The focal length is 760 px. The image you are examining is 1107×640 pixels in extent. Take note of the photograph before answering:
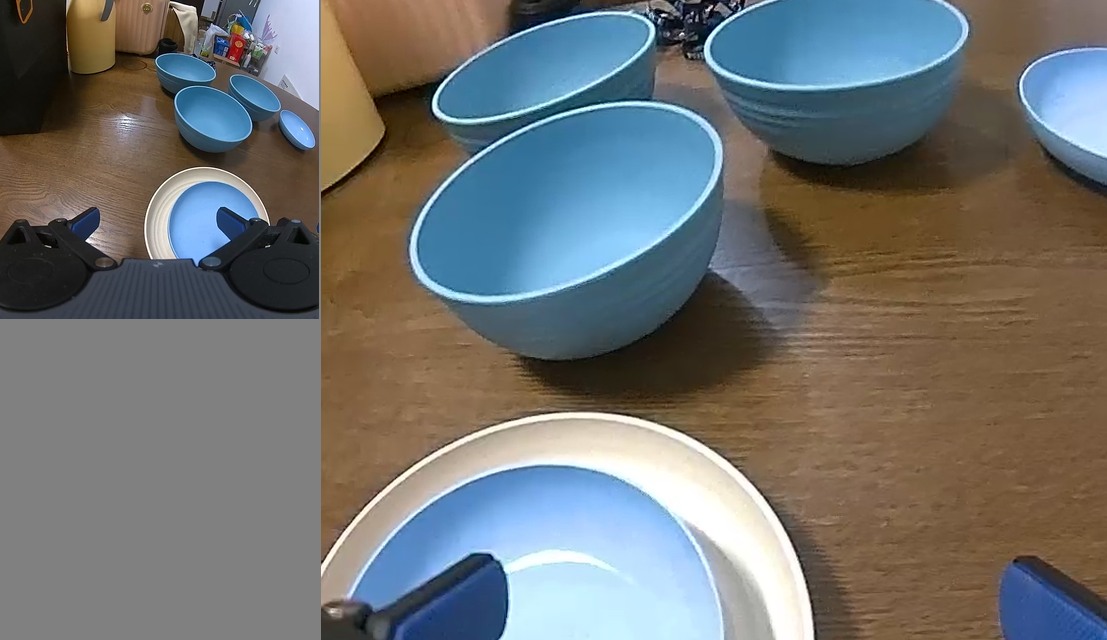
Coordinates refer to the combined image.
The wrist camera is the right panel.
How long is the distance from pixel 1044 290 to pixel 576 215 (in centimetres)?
23.7

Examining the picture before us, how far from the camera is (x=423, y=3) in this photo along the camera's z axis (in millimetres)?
580

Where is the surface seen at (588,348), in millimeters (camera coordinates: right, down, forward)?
(-53, 12, 314)

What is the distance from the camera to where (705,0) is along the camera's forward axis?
22.93 inches

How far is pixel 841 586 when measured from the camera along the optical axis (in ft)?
0.797

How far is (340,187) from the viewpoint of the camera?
22.15 inches

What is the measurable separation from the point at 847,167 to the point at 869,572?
0.807ft

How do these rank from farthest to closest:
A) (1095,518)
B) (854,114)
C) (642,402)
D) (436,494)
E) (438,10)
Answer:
(438,10) > (854,114) > (642,402) > (436,494) > (1095,518)

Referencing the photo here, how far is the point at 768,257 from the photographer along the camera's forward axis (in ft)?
1.229

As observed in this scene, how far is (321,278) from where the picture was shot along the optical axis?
0.467 metres

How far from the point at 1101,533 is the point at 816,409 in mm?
124

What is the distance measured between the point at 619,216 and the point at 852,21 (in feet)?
0.657

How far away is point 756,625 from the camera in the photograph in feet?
0.749

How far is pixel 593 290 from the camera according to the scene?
282 millimetres

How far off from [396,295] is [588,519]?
0.783 feet

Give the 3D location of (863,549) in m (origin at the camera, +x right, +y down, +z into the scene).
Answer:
(0.052, 0.080, 0.252)

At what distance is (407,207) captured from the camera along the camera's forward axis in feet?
1.649

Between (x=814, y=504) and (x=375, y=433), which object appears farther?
(x=375, y=433)

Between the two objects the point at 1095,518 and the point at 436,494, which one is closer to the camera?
the point at 1095,518

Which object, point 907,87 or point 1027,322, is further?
point 907,87

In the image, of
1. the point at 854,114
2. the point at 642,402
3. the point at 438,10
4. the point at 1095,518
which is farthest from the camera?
the point at 438,10

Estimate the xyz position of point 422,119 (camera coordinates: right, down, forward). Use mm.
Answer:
(-258, -181, 617)

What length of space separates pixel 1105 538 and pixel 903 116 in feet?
0.754
